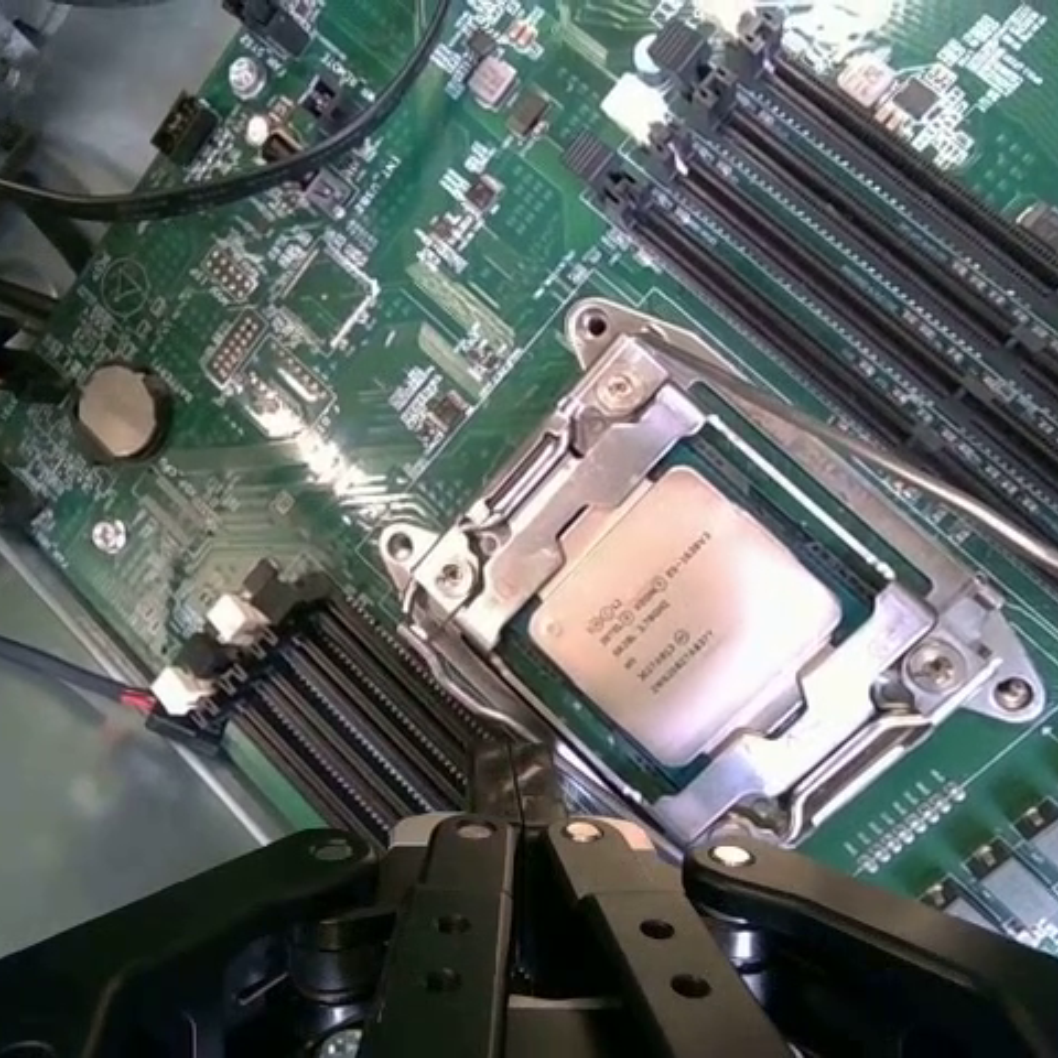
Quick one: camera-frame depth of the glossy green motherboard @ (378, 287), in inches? around 6.7 inches
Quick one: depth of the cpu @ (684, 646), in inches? around 5.9 inches
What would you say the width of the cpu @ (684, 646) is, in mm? around 43 millimeters
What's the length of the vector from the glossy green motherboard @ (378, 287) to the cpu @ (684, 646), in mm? around 90 millimeters
